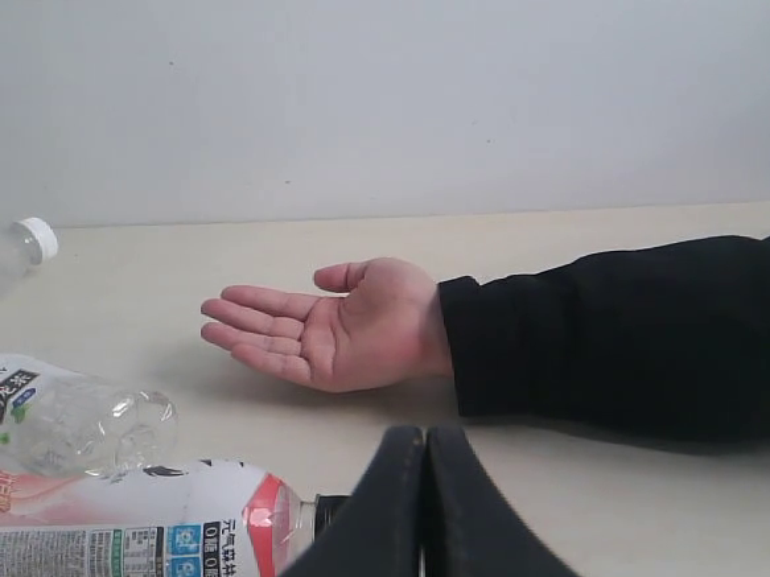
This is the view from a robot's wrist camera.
How far up or down in the gripper frame must the TCP shift to be aligned with the bottle at pixel (175, 542)? 10.1 cm down
Let me know the depth of the bottle at pixel (175, 542). 24.7 cm
How far am I from the black sleeve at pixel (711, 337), measured at the fingertips? 25.9 cm
How far should the hand move laterally to line up with the bottle at pixel (175, 542)? 9.3 cm left
